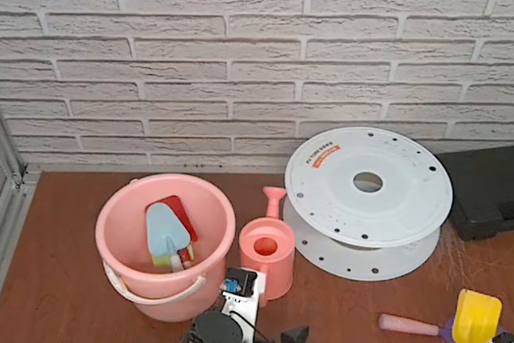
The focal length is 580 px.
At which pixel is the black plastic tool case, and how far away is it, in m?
(500, 188), 1.110 m
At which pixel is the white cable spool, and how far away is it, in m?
(361, 205), 1.042 m
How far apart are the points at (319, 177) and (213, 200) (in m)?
0.238
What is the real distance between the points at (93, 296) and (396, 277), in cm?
54.7
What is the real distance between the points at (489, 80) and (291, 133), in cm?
39.2
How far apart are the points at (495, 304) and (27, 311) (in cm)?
77.8
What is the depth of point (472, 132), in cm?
119.0
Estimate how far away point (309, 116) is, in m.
1.166
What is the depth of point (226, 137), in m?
1.210
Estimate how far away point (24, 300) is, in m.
1.027
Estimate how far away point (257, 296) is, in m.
0.703
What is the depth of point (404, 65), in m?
1.075
